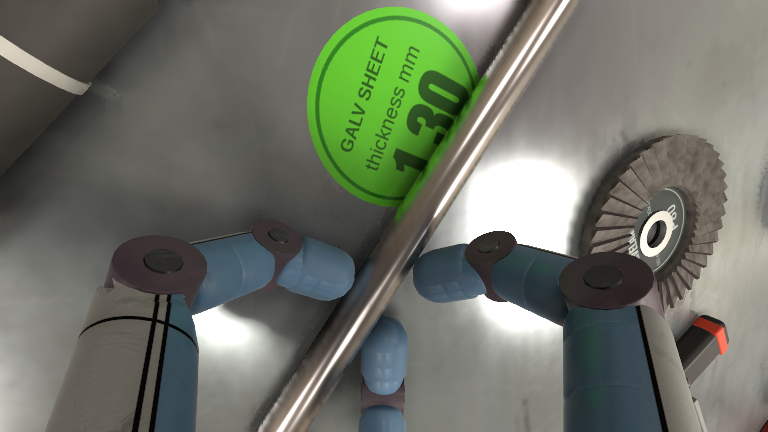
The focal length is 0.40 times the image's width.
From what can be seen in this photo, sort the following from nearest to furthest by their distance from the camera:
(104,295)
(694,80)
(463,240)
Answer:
(104,295) < (463,240) < (694,80)

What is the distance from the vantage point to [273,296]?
0.116 m

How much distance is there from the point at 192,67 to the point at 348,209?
2.48 inches

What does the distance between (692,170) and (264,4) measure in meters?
0.213

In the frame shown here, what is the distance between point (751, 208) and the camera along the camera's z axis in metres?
0.216

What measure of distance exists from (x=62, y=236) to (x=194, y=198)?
35 millimetres

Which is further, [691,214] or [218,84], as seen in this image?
[691,214]

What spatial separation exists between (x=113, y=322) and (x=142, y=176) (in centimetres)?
5.3

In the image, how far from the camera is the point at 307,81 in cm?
10.4

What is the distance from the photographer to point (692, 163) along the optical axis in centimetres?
17.0

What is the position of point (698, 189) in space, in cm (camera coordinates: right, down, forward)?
(16.9, -1.4, 17.5)

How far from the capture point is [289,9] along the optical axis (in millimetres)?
97

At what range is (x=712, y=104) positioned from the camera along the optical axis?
17.7cm

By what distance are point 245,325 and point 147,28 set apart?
0.308 feet

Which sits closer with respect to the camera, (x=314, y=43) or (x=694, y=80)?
(x=314, y=43)

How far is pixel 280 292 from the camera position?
117 millimetres

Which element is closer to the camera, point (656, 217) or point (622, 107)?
point (622, 107)

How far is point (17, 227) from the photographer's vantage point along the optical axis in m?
0.087

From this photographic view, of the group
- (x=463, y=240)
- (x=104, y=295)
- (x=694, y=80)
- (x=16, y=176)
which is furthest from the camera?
(x=694, y=80)

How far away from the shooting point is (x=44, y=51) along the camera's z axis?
6.6 centimetres

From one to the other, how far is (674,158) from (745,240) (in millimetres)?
127

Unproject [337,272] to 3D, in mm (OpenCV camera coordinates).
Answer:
(-15, 18, 105)

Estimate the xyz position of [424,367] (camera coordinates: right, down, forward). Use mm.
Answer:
(18, 69, 149)
